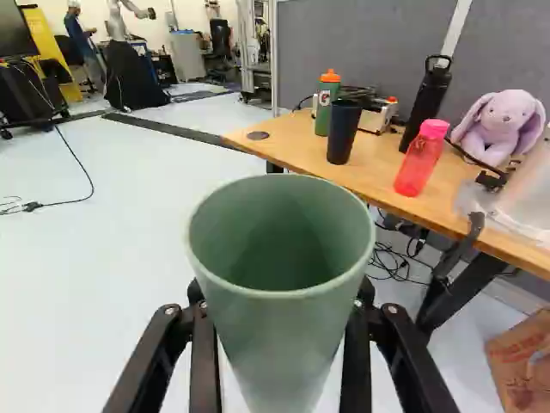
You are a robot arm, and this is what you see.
Query: Tell me the distance from the viewpoint to the wooden table at 297,142.
Result: Somewhere near 30.0in.
Query: Depth estimate for the dark tumbler at 343,134, please.
Result: 22.0in, roughly.
Query: Can you tell how far the pink bottle at 421,158 is from the camera?
Result: 17.5in.
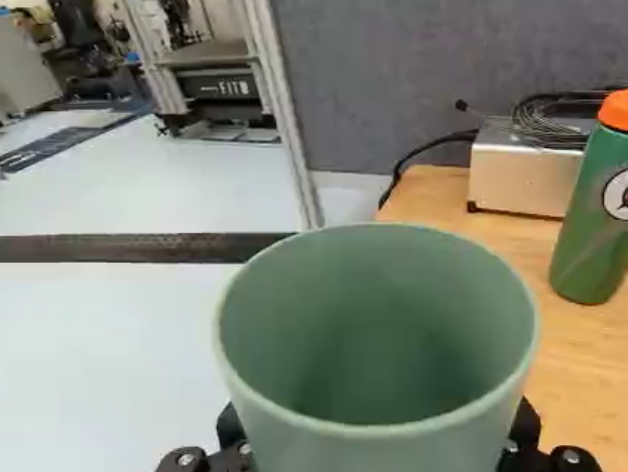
Query: Tell me the distance from the viewpoint to the spot at 460,416.
Result: Somewhere near 2.1in.
Query: Depth estimate for the spot at 254,276, please.
Result: 3.9in, roughly.
Query: Can you tell how far the spot at 205,199 is from the camera?
Result: 93.5in.
